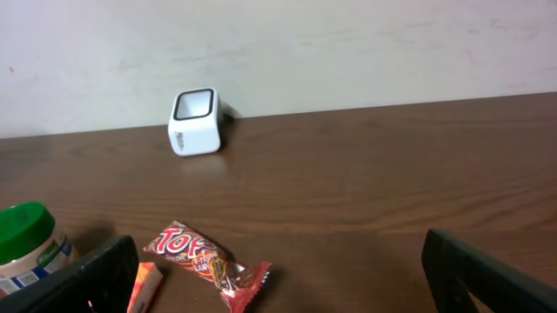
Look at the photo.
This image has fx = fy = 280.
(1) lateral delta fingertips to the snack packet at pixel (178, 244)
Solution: 101 millimeters left.
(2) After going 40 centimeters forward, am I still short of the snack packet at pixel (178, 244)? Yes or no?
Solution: No.
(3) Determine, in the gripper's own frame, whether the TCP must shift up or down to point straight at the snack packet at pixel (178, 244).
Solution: Down.
